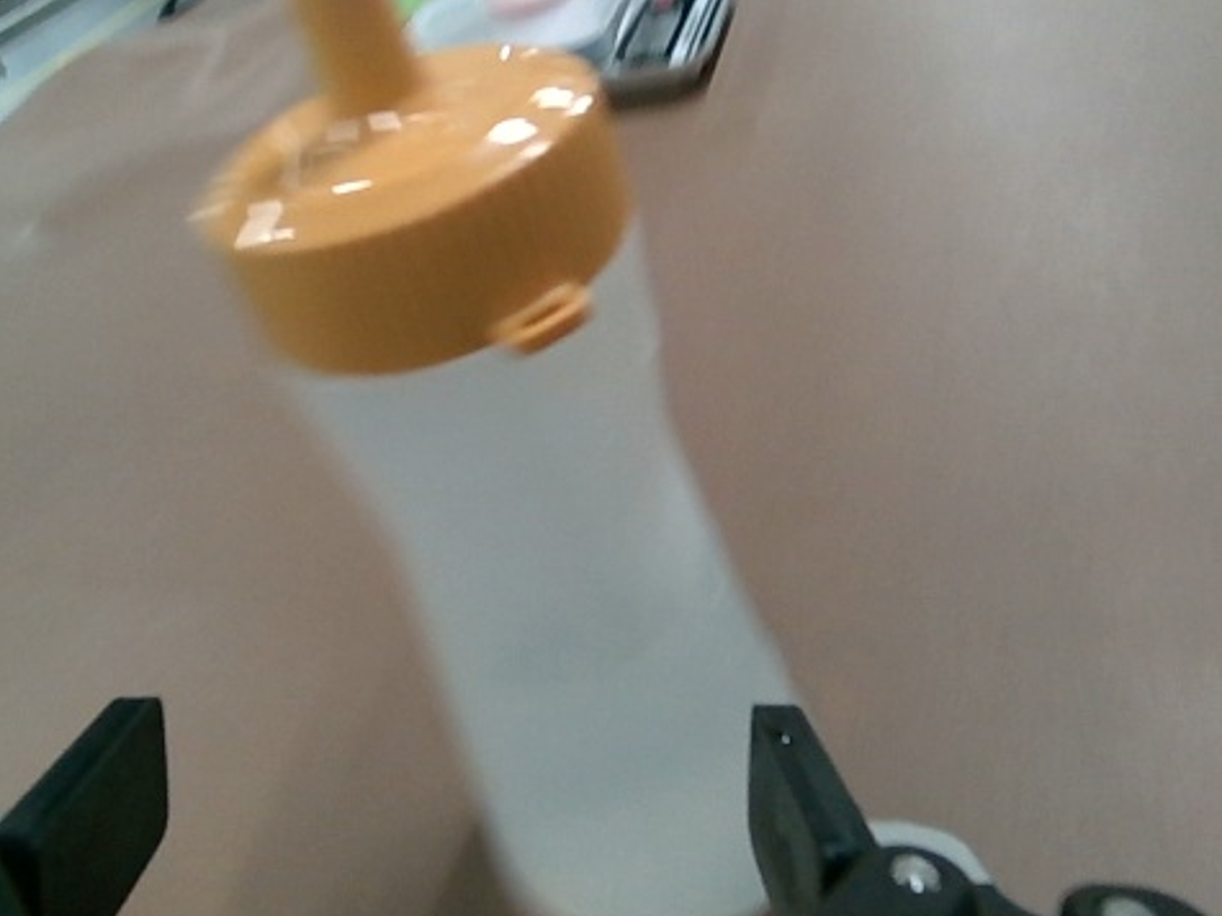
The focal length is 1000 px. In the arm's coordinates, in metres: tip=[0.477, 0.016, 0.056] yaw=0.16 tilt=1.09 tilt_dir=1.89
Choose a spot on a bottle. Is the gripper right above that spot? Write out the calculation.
Bottle: at (528, 593)
Going straight down, the gripper lands at: (567, 896)
Error right in the image ≈ 0.013 m, after correcting for the viewing angle (in raw pixels, the point is left of the landing spot)
Error up in the image ≈ 0.019 m
Image right, in the arm's axes = (cos(yaw), sin(yaw)) = (cos(0.16), sin(0.16)) = (0.987, 0.159)
Image up, in the arm's axes = (-sin(yaw), cos(yaw)) = (-0.159, 0.987)
Move = error right × image right + error up × image up = 0.013 × (0.987, 0.159) + 0.019 × (-0.159, 0.987) = (0.010, 0.021) m
Target = tip + move = (0.477, 0.016) + (0.010, 0.021) = (0.487, 0.037) m
Length of the move = √(0.010² + 0.021²) = 0.023 m
Lined up (within 0.02 m)? 0.023 ≥ 0.02, so no
